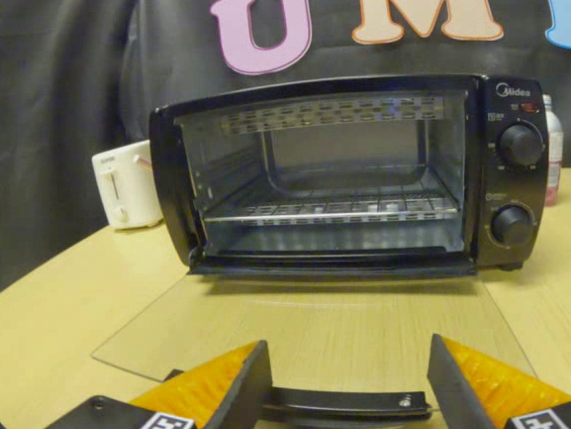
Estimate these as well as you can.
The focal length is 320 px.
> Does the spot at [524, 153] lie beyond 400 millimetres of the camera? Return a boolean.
False
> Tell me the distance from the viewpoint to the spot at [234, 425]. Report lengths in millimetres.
87 millimetres, roughly.
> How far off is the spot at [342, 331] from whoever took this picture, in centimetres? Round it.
It's 23 centimetres away.
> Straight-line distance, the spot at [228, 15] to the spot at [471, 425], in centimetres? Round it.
Just about 95 centimetres.
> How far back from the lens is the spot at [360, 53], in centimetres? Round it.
That's 62 centimetres.
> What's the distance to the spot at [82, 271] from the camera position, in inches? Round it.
17 inches or so.
